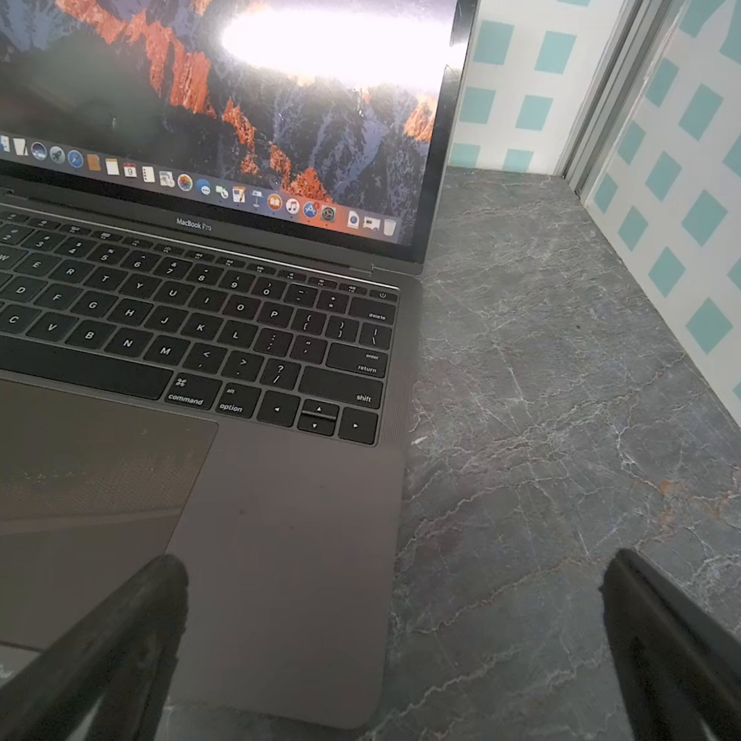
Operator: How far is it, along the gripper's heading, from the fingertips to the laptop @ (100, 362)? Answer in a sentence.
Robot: Ignoring sideways offset, the laptop @ (100, 362) is ahead of the fingertips along the tool axis by 12.1 cm.
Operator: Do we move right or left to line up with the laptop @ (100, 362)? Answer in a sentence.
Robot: Compared with the jaws, the laptop @ (100, 362) is off to the left.
